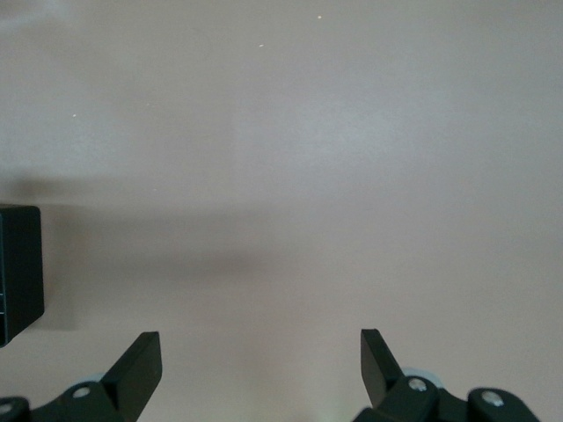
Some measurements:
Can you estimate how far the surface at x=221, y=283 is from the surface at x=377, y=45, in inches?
21 inches
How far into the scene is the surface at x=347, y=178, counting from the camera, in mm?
628 millimetres
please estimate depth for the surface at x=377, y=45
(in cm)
59 centimetres
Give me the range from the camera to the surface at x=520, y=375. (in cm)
67 centimetres
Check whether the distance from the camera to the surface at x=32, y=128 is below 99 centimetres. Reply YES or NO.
YES
